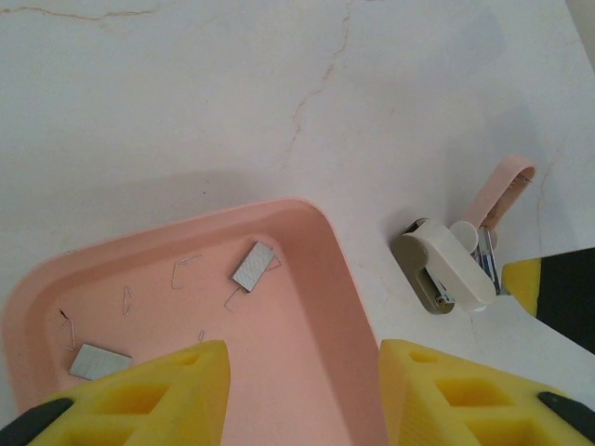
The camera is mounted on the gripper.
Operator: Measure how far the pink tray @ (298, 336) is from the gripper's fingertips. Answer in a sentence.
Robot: The gap is 0.109 meters.
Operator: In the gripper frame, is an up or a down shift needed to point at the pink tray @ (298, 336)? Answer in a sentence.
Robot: You'd move down.
